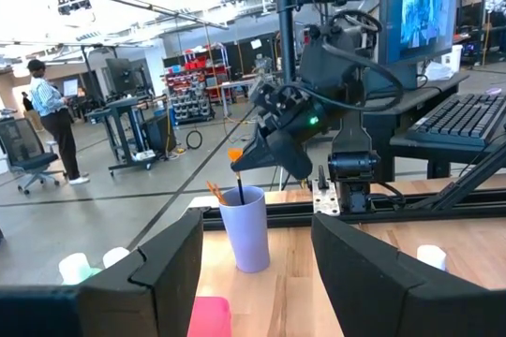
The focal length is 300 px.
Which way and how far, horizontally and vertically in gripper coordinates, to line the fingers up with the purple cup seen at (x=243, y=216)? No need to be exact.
Right 1 centimetre, then down 17 centimetres.
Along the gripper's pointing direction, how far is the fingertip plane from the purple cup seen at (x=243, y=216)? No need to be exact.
32 centimetres.
